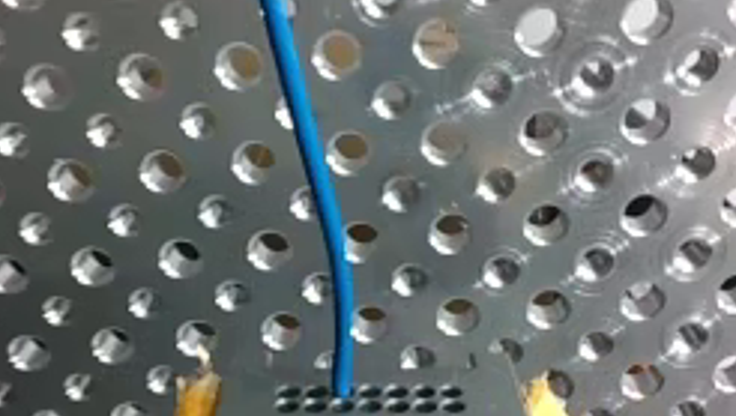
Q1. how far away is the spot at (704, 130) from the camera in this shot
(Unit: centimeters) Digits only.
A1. 18.5

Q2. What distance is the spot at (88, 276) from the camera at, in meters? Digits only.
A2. 0.203

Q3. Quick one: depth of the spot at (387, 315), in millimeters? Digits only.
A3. 202

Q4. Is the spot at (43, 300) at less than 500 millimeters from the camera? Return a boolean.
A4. True

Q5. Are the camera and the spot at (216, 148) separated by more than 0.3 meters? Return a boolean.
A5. False

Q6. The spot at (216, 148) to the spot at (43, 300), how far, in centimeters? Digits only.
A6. 5.6

